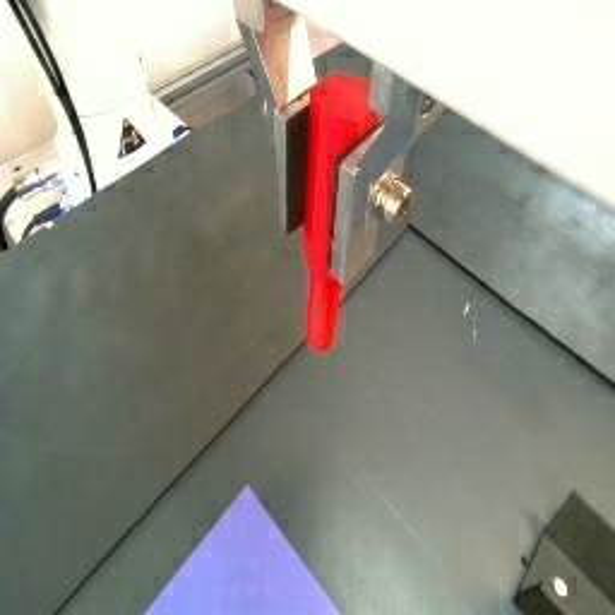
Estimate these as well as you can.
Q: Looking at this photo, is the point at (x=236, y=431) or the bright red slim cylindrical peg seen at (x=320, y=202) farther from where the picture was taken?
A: the point at (x=236, y=431)
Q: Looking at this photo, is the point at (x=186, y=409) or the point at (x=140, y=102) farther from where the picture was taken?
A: the point at (x=140, y=102)
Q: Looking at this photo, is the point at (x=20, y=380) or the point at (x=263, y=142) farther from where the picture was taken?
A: the point at (x=263, y=142)
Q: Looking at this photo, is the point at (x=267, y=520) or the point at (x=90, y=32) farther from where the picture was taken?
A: the point at (x=90, y=32)
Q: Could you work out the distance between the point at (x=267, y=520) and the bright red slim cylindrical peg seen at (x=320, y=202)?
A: ~23.3 cm
